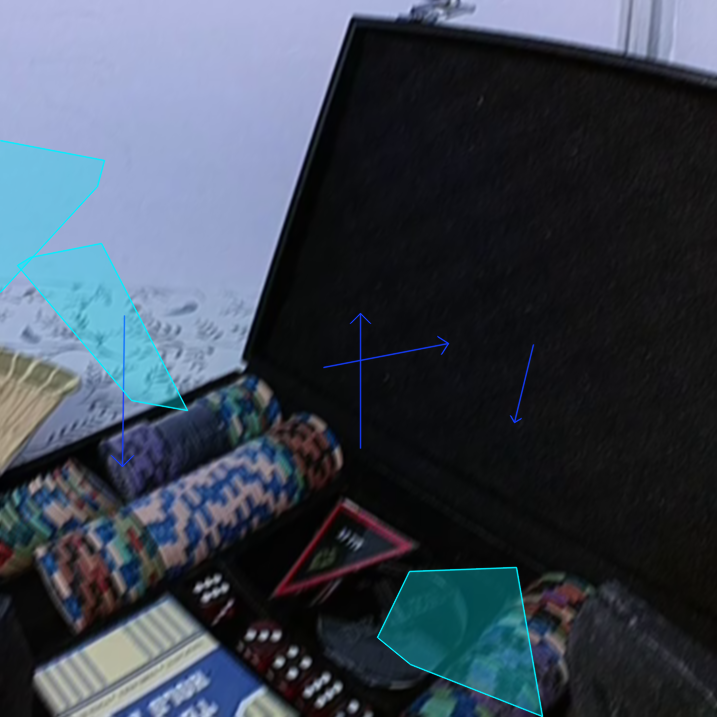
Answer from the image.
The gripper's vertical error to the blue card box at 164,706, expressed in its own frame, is 116 millimeters down.
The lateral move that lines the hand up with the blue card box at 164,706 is 44 millimeters to the left.
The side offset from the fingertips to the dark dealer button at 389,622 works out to 38 millimeters to the right.
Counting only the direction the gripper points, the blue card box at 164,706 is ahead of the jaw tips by 51 millimeters.
